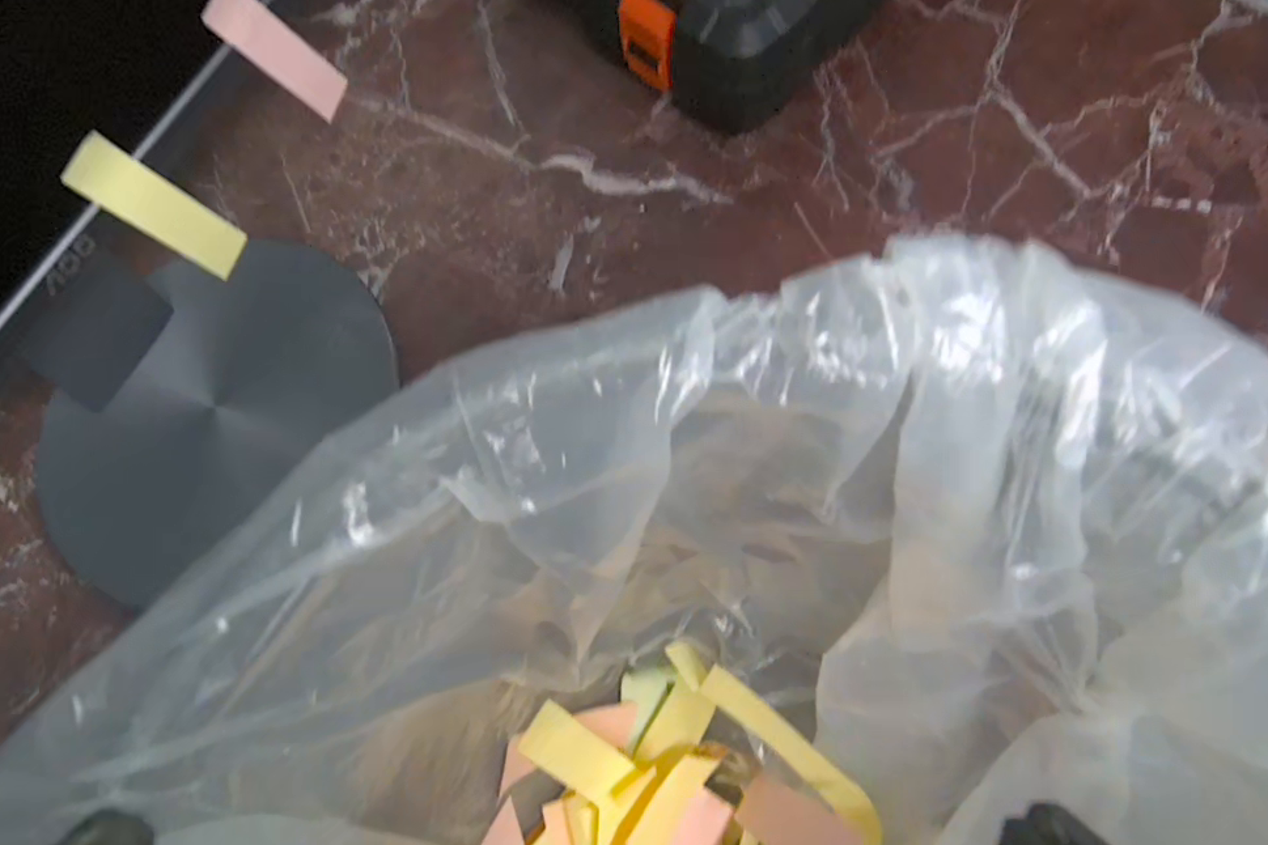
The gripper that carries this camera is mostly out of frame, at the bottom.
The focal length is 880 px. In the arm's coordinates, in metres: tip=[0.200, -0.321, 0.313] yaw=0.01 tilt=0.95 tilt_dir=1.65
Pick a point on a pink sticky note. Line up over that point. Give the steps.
Pink sticky note: pixel (246, 24)
Going straight down, the gripper lands at: (643, 833)
Gap right in the picture ≈ -0.139 m
Gap up in the picture ≈ 0.262 m
Picture right, in the arm's axes = (cos(yaw), sin(yaw)) = (cos(0.01), sin(0.01)) = (1.000, 0.010)
Picture up, in the arm's axes = (-sin(yaw), cos(yaw)) = (-0.010, 1.000)
Move = gap right × picture right + gap up × picture up = -0.139 × (1.000, 0.010) + 0.262 × (-0.010, 1.000) = (-0.142, 0.261) m
New position = tip + move = (0.200, -0.321) + (-0.142, 0.261) = (0.058, -0.060) m
Distance to move = √((-0.142)² + 0.261²) = 0.297 m
Lined up already (within 0.02 m)? 0.297 ≥ 0.02, so no
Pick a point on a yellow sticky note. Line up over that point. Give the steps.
Yellow sticky note: pixel (106, 175)
Going straight down, the gripper lands at: (643, 833)
Gap right in the picture ≈ -0.178 m
Gap up in the picture ≈ 0.195 m
Picture right, in the arm's axes = (cos(yaw), sin(yaw)) = (cos(0.01), sin(0.01)) = (1.000, 0.010)
Picture up, in the arm's axes = (-sin(yaw), cos(yaw)) = (-0.010, 1.000)
Move = gap right × picture right + gap up × picture up = -0.178 × (1.000, 0.010) + 0.195 × (-0.010, 1.000) = (-0.180, 0.193) m
New position = tip + move = (0.200, -0.321) + (-0.180, 0.193) = (0.020, -0.128) m
Distance to move = √((-0.180)² + 0.193²) = 0.264 m
Lined up already (within 0.02 m)? 0.264 ≥ 0.02, so no
